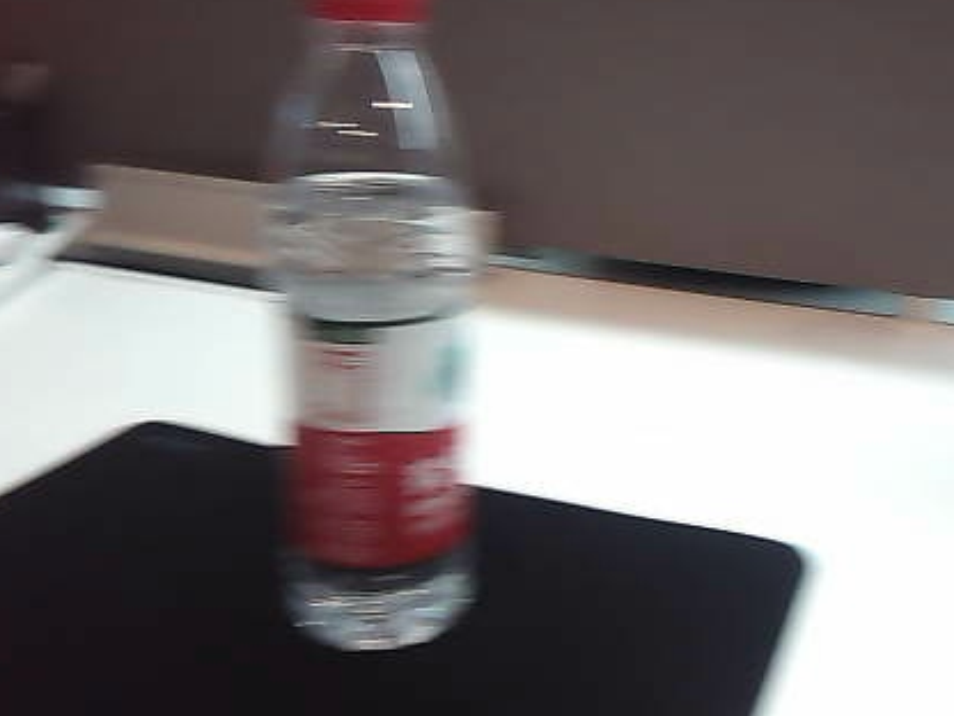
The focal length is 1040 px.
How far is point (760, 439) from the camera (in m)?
0.56
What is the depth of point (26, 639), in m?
0.38
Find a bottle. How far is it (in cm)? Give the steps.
Pixel: (372, 258)
Endpoints: (283, 298), (466, 298)
Size in the image = 466 - 283 = 183 px
True size ≈ 5.8 cm
Distance from the camera = focal length × true size / size in the image = 1040 × 5.8 / 183 = 33.0 cm
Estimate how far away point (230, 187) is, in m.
0.83
